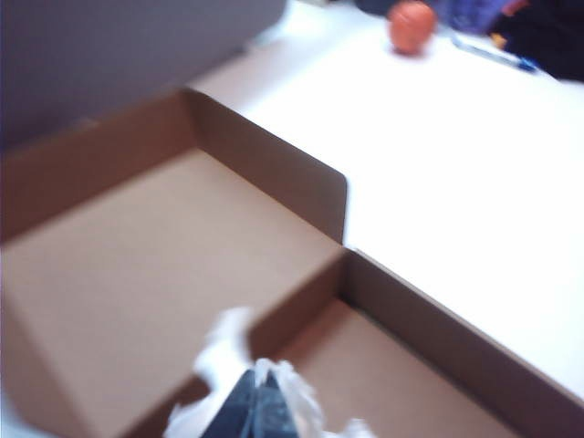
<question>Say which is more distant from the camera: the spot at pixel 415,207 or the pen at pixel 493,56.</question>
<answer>pen at pixel 493,56</answer>
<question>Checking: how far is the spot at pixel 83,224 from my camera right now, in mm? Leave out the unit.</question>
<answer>330</answer>
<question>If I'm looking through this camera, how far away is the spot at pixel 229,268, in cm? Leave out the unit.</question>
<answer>30.2</answer>
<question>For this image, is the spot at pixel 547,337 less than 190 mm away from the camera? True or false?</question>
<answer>false</answer>
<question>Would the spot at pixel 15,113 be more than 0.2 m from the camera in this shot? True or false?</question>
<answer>true</answer>
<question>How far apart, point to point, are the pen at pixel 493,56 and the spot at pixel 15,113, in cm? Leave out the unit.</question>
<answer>68.8</answer>
